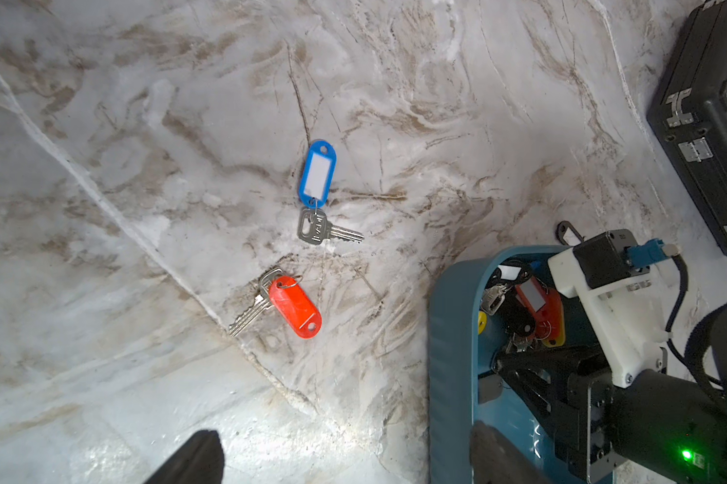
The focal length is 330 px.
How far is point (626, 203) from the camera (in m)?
0.405
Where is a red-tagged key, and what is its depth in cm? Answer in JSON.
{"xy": [292, 303], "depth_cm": 22.7}
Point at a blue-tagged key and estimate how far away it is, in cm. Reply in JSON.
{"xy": [321, 155], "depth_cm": 23.9}
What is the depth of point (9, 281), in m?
0.172
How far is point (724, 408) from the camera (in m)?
0.167
